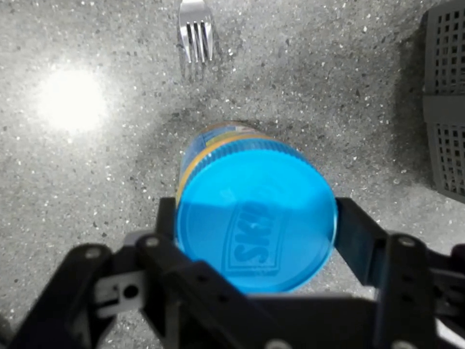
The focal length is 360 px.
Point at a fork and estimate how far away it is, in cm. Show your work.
Pixel: (196, 47)
Endpoints: (180, 32), (211, 29)
Size in the image = √((211 − 180)² + (32 − 29)²) = 31 px
Real size ≈ 2.3 cm
Depth = focal length × real size ÷ size in the image = 360 × 2.3 ÷ 31 = 26.7 cm
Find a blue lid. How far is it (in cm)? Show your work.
Pixel: (256, 217)
Endpoints: (193, 171), (326, 259)
Size in the image = √((326 − 193)² + (259 − 171)²) = 159 px
Real size ≈ 7.3 cm
Depth = focal length × real size ÷ size in the image = 360 × 7.3 ÷ 159 = 16.5 cm
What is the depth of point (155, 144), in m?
0.283
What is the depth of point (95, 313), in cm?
10.8
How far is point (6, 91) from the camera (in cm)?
27.1
